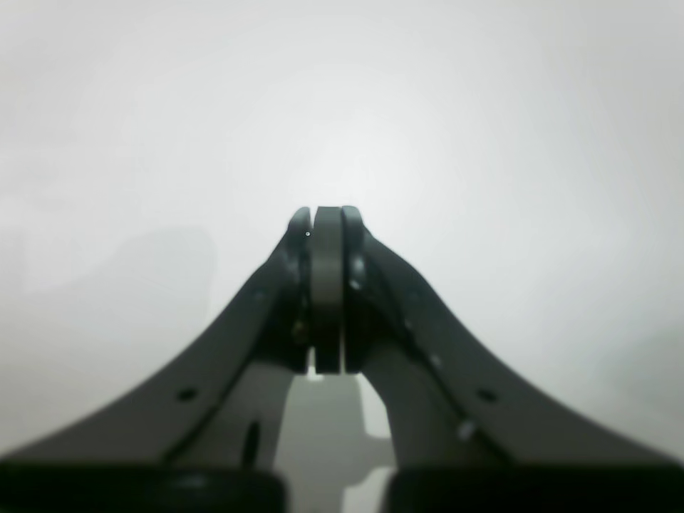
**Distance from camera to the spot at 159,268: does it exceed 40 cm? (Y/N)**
N

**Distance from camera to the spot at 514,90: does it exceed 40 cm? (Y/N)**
N

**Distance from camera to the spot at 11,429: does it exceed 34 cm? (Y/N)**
N

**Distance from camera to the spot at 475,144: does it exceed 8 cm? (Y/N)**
Y

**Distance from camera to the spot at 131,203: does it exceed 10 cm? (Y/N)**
Y

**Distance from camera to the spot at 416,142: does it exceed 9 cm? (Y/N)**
Y

